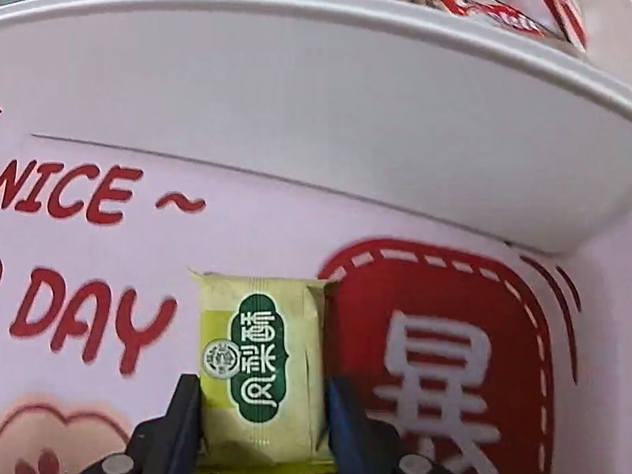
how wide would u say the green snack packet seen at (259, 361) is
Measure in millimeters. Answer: Approx. 35 millimeters.
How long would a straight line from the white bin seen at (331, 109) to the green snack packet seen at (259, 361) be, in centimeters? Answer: Approx. 7.6 centimeters.
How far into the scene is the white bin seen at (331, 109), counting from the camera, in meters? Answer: Approx. 0.114 meters.
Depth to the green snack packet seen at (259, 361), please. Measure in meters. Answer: Approx. 0.115 meters.
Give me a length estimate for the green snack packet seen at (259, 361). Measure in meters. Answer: Approx. 0.055 meters.
